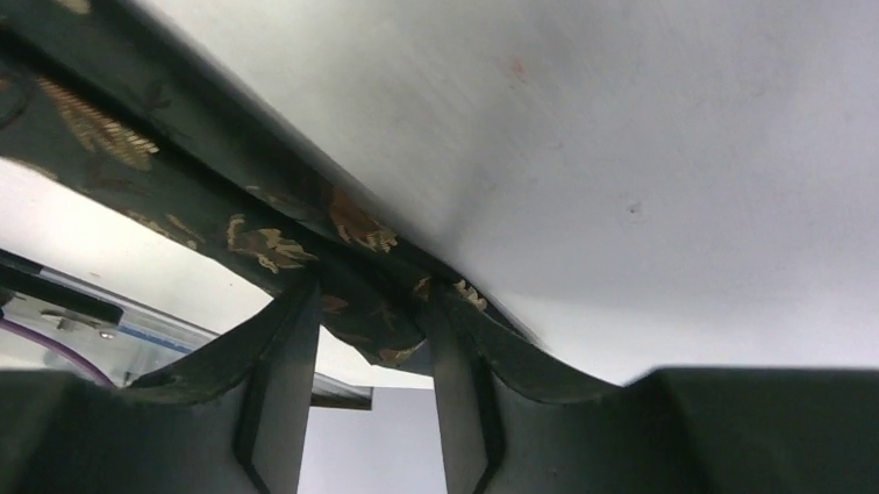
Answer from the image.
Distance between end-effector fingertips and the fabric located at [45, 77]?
9.5 cm
